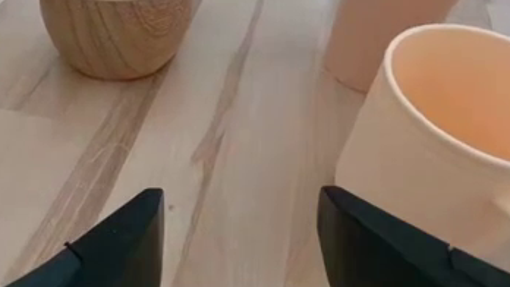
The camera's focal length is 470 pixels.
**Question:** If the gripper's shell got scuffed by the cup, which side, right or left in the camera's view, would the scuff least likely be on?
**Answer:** left

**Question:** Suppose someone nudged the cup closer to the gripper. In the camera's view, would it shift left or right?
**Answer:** left

